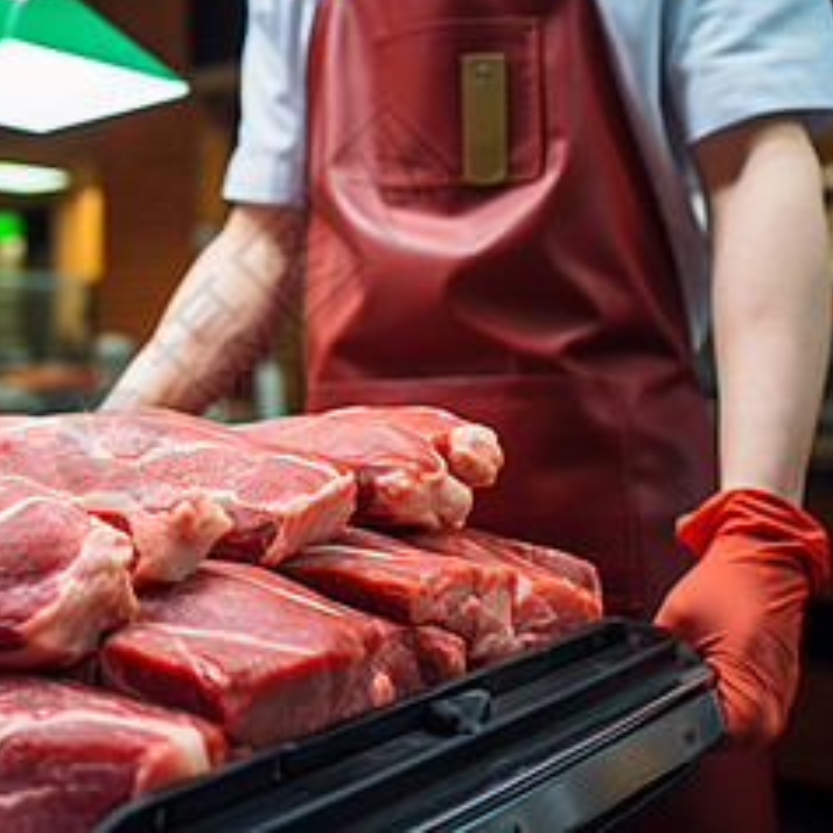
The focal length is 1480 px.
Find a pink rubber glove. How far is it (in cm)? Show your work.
Location: (747, 603)
Edges: (747, 488), (747, 747)
Span in the image = 747 - 488 = 259 px
True span ≈ 16.2 cm
Depth = focal length · true span / span in the image = 1480 · 16.2 / 259 = 92.6 cm
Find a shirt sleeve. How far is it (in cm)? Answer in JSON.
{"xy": [274, 68], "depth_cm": 130.4}
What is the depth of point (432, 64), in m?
1.146
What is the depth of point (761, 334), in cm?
103.1
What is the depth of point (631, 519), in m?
1.061
